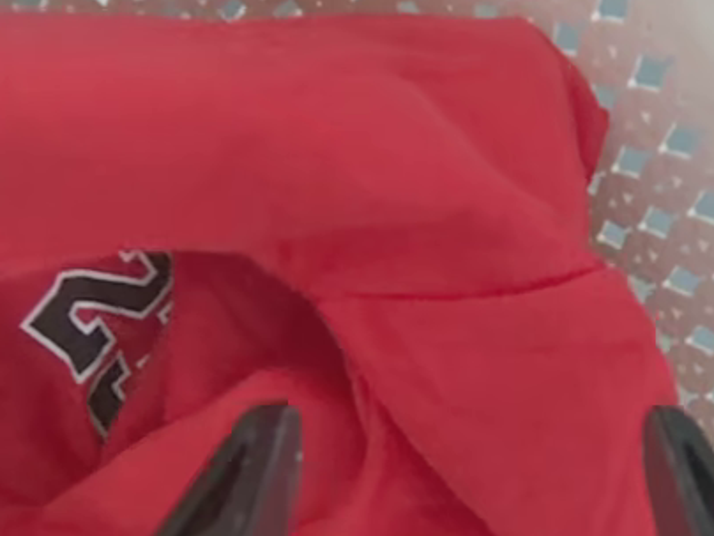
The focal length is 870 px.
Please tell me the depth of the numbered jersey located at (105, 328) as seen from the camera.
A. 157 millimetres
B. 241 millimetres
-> A
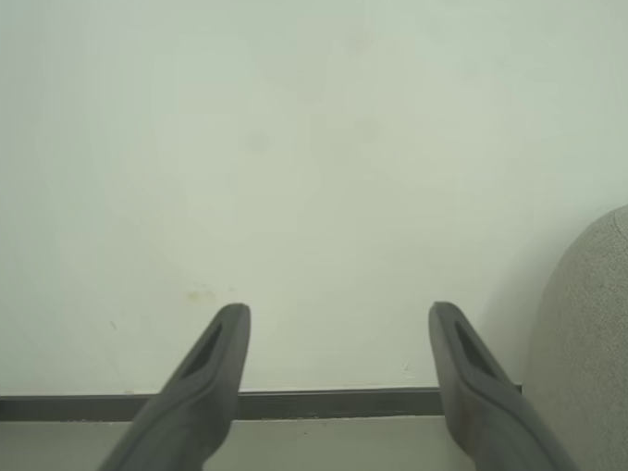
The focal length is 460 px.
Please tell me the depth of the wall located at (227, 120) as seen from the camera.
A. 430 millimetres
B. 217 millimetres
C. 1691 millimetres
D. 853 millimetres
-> A
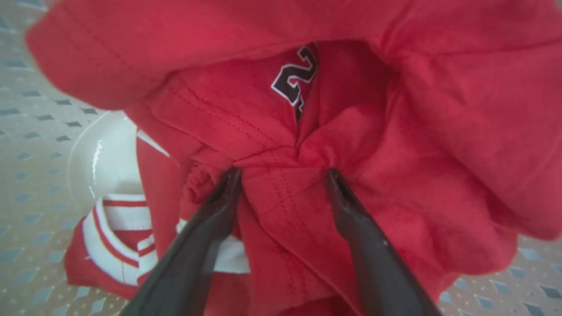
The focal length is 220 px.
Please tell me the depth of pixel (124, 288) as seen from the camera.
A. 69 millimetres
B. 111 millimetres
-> B
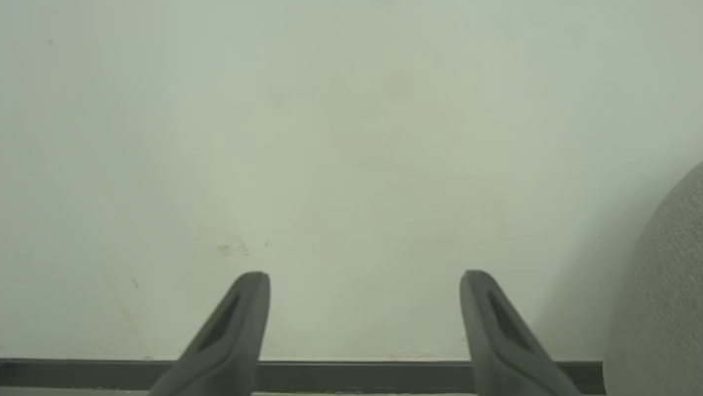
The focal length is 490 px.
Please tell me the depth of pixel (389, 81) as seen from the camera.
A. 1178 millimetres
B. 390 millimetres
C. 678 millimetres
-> B
